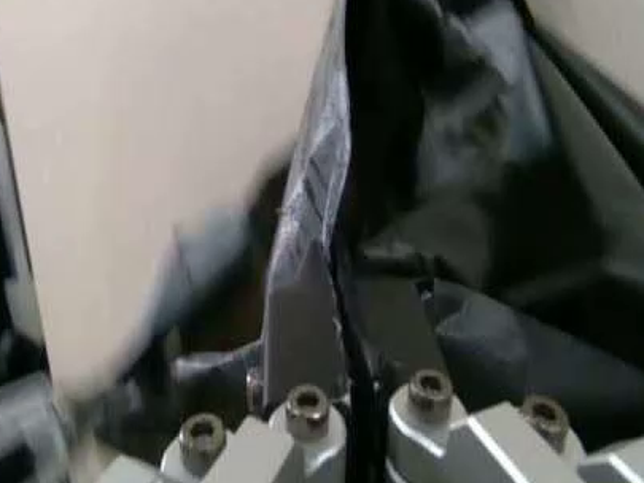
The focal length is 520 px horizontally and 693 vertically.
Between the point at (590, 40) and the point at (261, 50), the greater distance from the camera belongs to the point at (261, 50).
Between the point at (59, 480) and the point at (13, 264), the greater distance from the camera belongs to the point at (13, 264).
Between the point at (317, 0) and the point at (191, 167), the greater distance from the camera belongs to the point at (191, 167).
